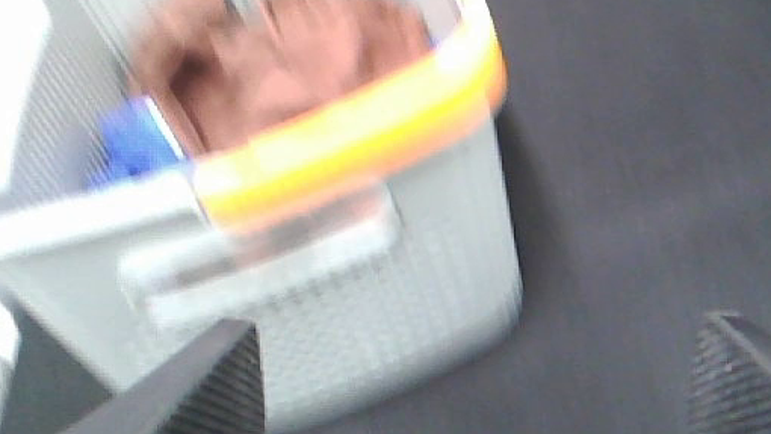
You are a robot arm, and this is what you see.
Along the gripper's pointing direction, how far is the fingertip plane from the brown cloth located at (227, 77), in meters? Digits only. 0.377
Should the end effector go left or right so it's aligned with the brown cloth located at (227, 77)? left
